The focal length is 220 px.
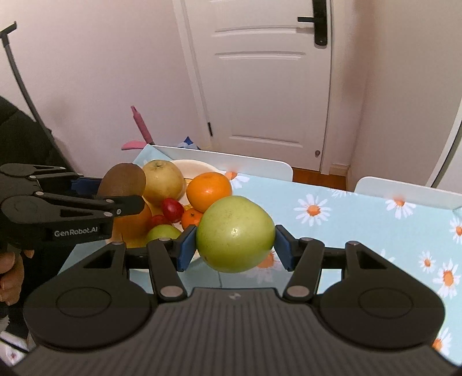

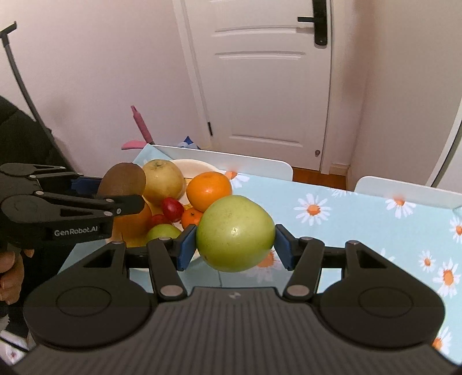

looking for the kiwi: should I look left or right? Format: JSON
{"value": "left"}
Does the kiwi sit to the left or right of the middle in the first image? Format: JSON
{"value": "left"}
